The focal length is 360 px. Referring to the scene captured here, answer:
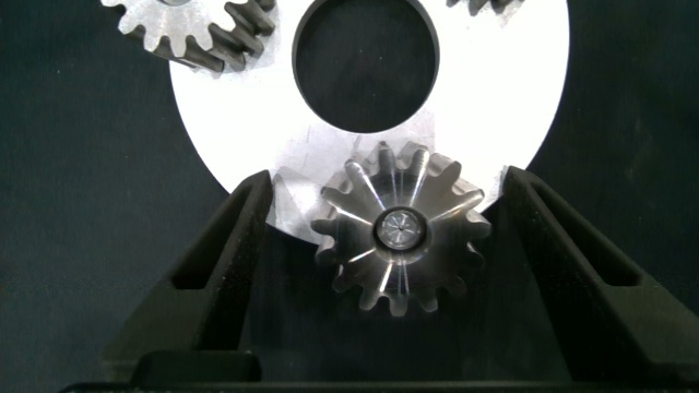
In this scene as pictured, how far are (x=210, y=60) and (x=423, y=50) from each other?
0.071 metres

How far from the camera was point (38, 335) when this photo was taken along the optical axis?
151mm

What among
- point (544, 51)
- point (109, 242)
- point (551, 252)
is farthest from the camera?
point (109, 242)

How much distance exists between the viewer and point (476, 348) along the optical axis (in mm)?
145

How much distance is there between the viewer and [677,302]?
0.072 m

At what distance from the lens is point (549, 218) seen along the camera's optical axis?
0.097m

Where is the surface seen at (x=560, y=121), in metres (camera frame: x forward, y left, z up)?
(0.127, -0.075, 0.027)

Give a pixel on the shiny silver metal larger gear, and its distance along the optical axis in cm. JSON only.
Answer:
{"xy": [399, 228], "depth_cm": 10.3}

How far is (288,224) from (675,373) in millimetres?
109

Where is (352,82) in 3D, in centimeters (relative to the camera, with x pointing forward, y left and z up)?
(12.7, 0.1, 4.1)

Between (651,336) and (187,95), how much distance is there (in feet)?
0.467

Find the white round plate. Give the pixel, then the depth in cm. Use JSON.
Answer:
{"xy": [513, 120], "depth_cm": 12.1}

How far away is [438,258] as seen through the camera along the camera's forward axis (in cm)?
10.3

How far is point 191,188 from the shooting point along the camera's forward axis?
13.7 cm

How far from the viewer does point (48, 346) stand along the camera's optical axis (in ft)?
0.500

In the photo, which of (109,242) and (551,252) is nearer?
(551,252)

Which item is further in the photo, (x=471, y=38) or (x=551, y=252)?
(x=471, y=38)

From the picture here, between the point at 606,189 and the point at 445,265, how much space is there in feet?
0.252

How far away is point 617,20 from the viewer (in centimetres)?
12.1
